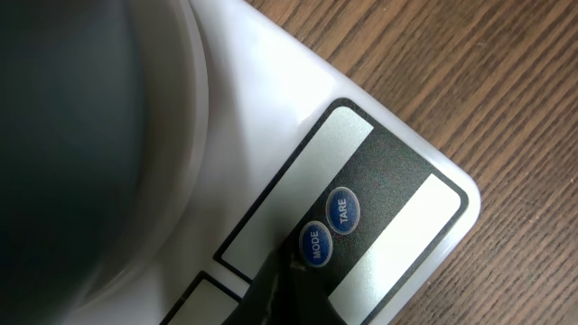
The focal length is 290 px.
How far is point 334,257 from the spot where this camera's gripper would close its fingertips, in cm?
1.6

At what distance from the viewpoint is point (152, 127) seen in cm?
8.6

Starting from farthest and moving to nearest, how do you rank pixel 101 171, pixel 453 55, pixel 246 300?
pixel 453 55 > pixel 101 171 > pixel 246 300

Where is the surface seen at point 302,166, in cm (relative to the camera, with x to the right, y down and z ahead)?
(0.4, 0.1, 9.5)

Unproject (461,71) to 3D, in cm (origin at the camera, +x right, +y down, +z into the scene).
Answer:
(6.3, -3.4, 10.7)

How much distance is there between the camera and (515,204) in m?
0.106

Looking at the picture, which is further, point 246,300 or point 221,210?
point 221,210

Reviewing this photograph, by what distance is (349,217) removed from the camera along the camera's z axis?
96mm

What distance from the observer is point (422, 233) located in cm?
9.5

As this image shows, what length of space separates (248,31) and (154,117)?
4.0 centimetres

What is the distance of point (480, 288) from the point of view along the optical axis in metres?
0.108

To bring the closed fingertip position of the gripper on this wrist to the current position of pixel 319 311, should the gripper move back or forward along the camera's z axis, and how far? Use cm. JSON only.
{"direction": "back", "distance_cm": 3.6}

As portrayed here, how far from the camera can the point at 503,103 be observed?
0.347 ft

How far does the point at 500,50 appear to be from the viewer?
0.346 ft

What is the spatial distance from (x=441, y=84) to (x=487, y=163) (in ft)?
0.111

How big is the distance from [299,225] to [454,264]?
6.3 centimetres

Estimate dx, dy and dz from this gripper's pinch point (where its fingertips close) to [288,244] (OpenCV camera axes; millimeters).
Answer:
(0, -7, 2)

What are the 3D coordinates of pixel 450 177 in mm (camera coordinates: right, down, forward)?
(51, 5, 93)

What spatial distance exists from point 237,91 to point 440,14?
0.264 ft

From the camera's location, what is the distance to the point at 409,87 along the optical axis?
0.110 meters

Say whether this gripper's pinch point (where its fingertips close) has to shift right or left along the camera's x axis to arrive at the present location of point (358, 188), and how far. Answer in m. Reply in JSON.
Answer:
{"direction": "right", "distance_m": 0.023}

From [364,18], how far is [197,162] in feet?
0.269

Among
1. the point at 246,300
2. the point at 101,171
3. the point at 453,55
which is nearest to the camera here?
the point at 246,300

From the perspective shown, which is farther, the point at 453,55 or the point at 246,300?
the point at 453,55

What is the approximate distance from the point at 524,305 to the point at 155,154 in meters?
0.139

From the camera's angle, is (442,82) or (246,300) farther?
(442,82)

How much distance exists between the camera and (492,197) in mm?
107
